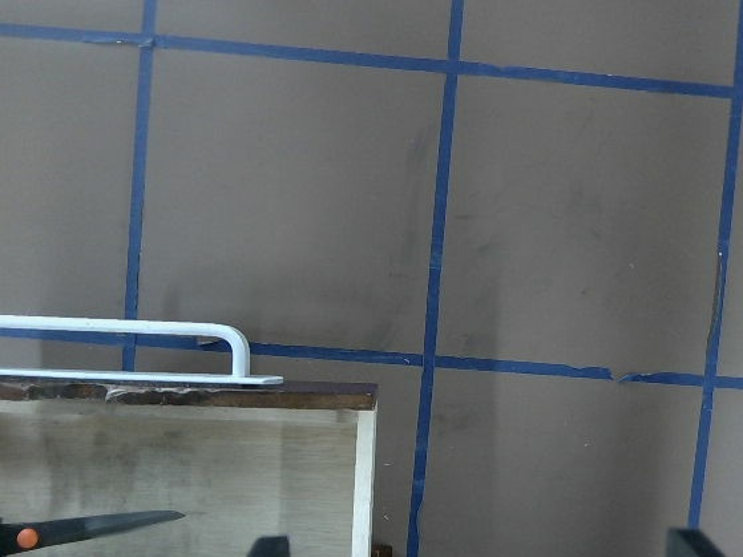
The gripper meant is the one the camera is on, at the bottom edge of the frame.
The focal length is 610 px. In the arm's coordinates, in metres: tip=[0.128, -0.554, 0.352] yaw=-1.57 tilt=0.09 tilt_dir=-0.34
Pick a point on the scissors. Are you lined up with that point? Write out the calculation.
Scissors: pixel (19, 537)
Where the gripper would land: (432, 384)
Gap right in the image: about -0.215 m
Gap up in the image: about -0.049 m
Image right, in the arm's axes = (cos(yaw), sin(yaw)) = (cos(-1.57), sin(-1.57)) = (0.001, -1.000)
Image up, in the arm's axes = (-sin(yaw), cos(yaw)) = (1.000, 0.001)
Move = gap right * image right + gap up * image up = -0.215 * (0.001, -1.000) + (-0.049) * (1.000, 0.001) = (-0.049, 0.215) m
Target = tip + move = (0.128, -0.554) + (-0.049, 0.215) = (0.079, -0.339) m
Length of the move = sqrt((-0.049)^2 + 0.215^2) = 0.221 m
Lined up (within 0.02 m)? 0.221 >= 0.02, so no
